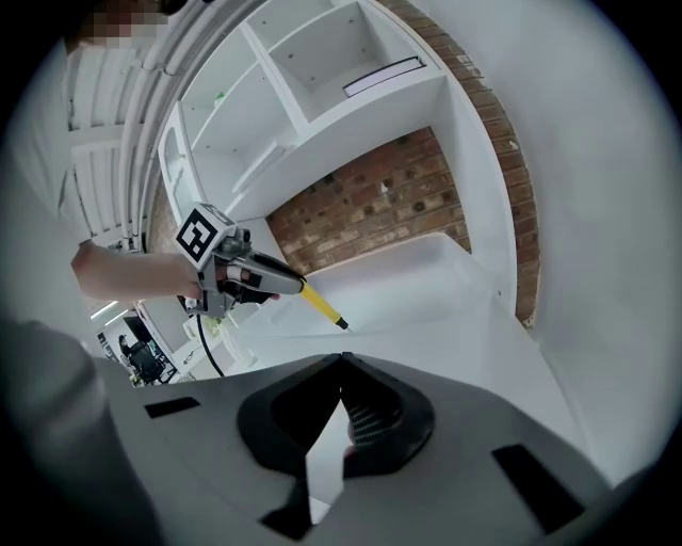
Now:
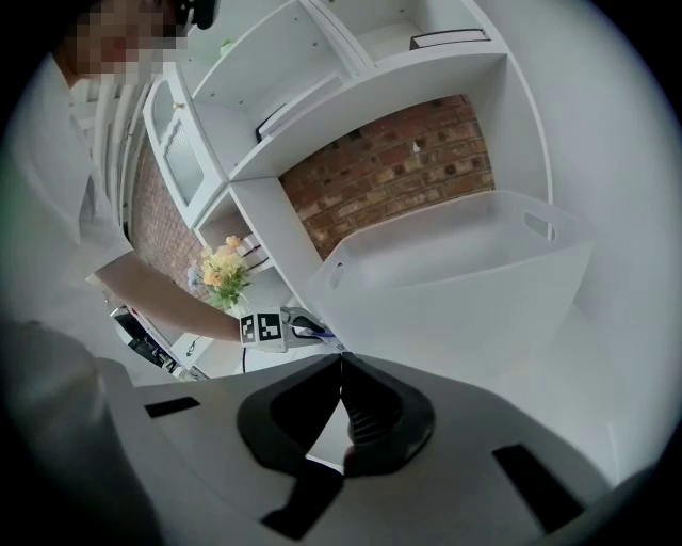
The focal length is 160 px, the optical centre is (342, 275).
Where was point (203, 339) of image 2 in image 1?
[201, 350]
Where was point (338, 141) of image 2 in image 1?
[314, 185]
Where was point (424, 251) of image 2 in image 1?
[373, 292]
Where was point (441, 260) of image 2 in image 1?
[391, 301]
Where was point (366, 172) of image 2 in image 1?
[339, 213]
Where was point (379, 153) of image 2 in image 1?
[351, 194]
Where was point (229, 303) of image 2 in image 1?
[214, 323]
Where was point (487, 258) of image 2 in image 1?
[440, 300]
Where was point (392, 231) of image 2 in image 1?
[340, 274]
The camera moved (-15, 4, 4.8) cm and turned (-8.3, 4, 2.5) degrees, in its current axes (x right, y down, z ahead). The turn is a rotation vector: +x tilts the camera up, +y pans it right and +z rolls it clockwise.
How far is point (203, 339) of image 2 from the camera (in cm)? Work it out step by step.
Same point in image 1: (201, 350)
Lens distortion: too large to triangulate
Estimated depth ≈ 93.9 cm
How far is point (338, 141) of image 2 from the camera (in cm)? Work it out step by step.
Same point in image 1: (314, 185)
Lens distortion: too large to triangulate
Estimated depth ≈ 47.5 cm
